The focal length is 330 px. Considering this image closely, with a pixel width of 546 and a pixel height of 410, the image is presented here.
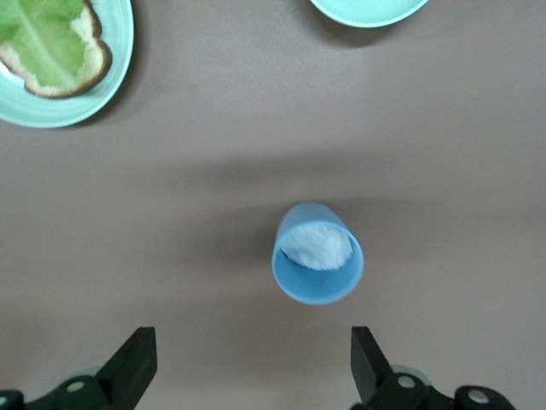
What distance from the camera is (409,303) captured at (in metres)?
0.42

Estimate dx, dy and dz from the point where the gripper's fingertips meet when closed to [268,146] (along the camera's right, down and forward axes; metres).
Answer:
(0.002, -0.130, 0.195)

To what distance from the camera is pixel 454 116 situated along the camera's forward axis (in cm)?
34.9

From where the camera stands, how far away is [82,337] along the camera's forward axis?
0.43 m

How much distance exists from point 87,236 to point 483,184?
0.46 m

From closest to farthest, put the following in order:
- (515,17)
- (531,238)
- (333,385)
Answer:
1. (515,17)
2. (531,238)
3. (333,385)

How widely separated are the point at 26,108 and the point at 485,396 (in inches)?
16.90

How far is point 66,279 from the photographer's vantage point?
0.41 m

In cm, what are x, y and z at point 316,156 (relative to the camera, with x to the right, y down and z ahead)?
(4.4, -5.7, 36.2)

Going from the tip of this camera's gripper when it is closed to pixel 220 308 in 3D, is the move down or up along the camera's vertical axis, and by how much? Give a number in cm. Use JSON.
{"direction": "down", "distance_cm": 6.5}

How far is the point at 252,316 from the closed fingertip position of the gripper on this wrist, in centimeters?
27.0

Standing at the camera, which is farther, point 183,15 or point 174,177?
point 174,177

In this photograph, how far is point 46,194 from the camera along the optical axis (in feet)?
1.23

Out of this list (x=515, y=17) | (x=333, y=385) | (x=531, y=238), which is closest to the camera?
(x=515, y=17)

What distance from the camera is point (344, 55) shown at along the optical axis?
332 millimetres

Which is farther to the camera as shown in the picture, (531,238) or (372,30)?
(531,238)

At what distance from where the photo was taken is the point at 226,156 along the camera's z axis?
1.190 feet

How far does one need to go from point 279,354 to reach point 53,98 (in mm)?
398

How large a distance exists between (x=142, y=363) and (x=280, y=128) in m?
0.27

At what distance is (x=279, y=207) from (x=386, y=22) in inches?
8.15

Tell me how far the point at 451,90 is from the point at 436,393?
1.069 ft

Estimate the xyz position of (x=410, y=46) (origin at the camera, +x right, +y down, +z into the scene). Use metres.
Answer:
(0.136, -0.163, 0.330)

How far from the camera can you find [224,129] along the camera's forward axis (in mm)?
354

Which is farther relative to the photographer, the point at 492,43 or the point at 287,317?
the point at 287,317

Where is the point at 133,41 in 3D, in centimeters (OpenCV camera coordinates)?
(-14.2, -16.7, 32.8)

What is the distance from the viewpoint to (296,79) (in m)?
0.34

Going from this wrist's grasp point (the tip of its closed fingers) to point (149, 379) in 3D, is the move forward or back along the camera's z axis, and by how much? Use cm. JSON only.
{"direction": "back", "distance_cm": 2.1}
